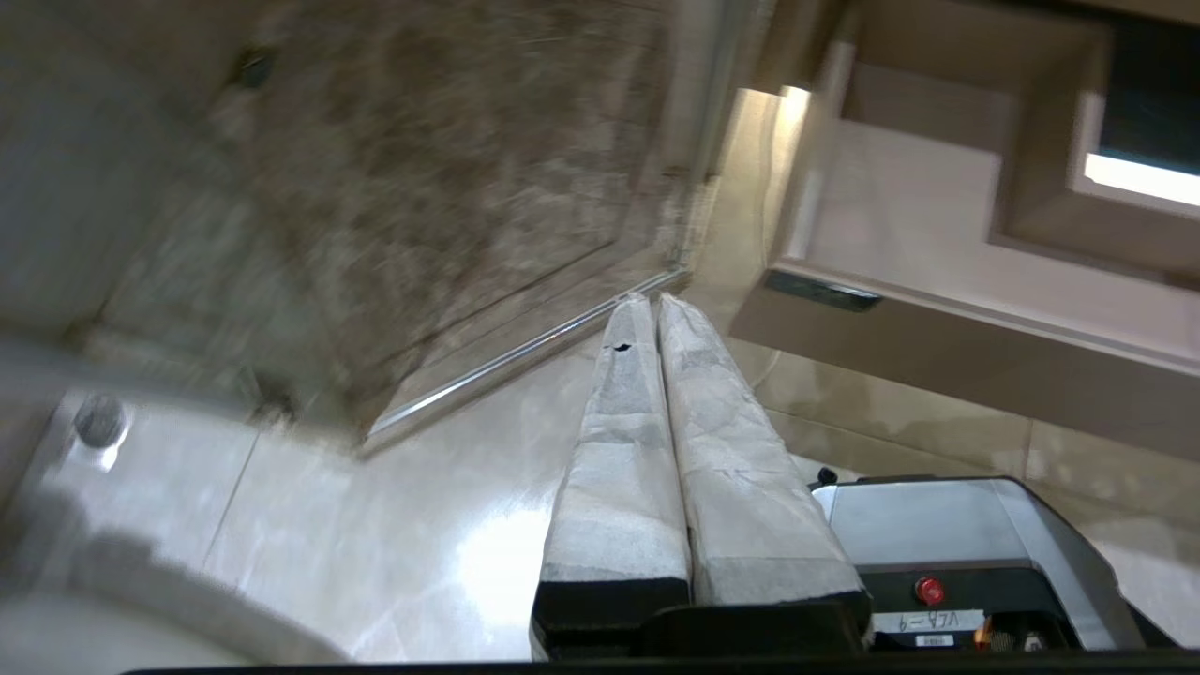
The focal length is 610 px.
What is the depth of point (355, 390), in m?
0.956
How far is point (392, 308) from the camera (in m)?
0.983
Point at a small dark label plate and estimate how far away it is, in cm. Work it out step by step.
Location: (822, 290)
Edges: (763, 278), (875, 306)
Span in the image = √((875 - 763)² + (306 - 278)²) = 115 px
Actual span ≈ 10.4 cm
Distance = focal length · actual span / span in the image = 610 · 10.4 / 115 = 55.2 cm
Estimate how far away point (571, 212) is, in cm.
102.2
